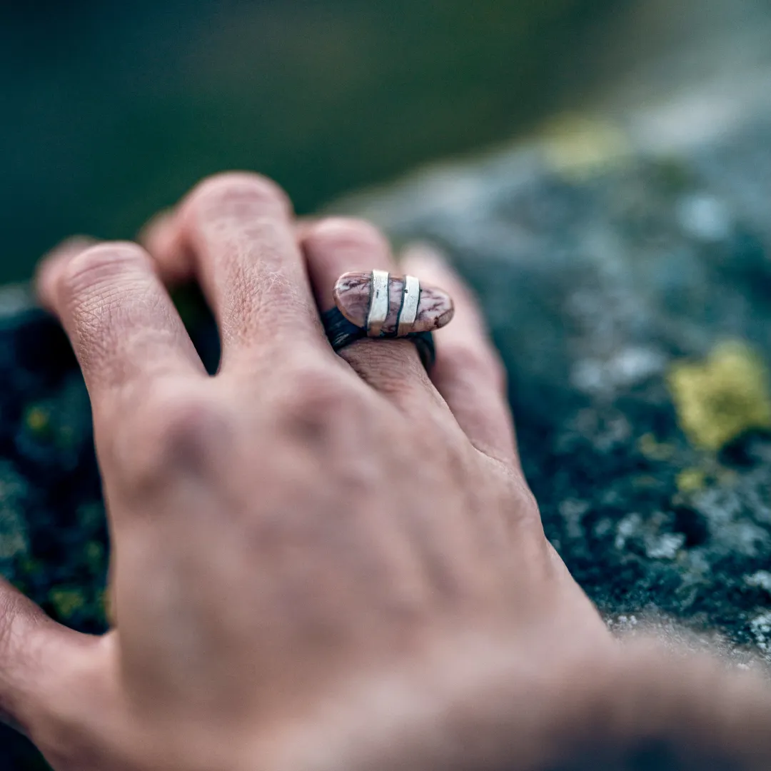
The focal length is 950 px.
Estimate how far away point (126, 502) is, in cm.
16.2
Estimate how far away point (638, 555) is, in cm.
20.1
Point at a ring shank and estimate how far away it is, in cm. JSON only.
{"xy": [355, 333], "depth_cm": 18.1}
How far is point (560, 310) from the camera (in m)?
0.252
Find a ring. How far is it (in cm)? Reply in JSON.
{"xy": [386, 311], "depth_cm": 17.9}
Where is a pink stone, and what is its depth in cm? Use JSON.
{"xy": [360, 294], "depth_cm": 17.7}
